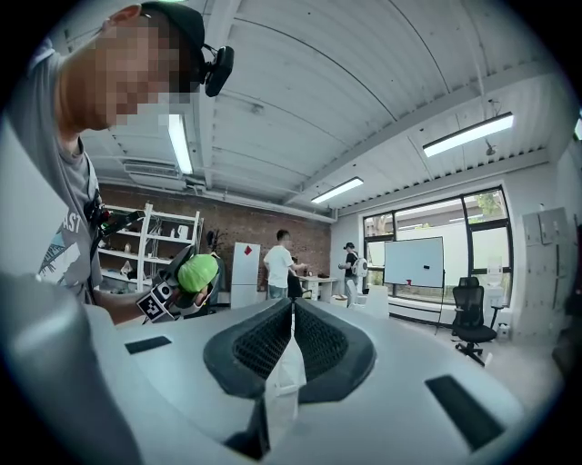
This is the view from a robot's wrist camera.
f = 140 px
The estimated depth of the spot at (238, 241) from the camera is 320 cm.
The estimated depth of the spot at (228, 264) from the camera is 301 cm.
In this photo, of the spot at (199, 197) and the spot at (411, 193), the one closer to the camera is the spot at (411, 193).
The nearer to the camera, of the spot at (245, 135) and the spot at (361, 263), is the spot at (245, 135).
From the spot at (245, 135) to the spot at (361, 263) it is 316 cm.
The range from the camera to the spot at (281, 176) is 268 cm.
